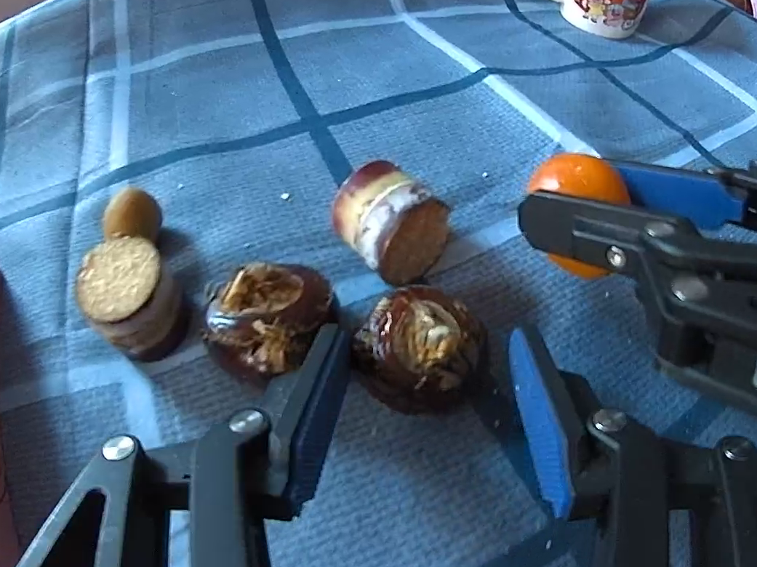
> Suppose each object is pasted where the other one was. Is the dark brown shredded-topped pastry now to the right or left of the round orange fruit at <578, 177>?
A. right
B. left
A.
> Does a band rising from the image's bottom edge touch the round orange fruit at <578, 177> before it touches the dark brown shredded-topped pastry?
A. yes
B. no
B.
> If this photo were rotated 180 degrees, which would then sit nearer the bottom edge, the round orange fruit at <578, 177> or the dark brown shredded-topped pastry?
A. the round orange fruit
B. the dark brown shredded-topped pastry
A.
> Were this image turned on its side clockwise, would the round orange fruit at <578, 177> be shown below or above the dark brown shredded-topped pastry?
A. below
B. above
A.
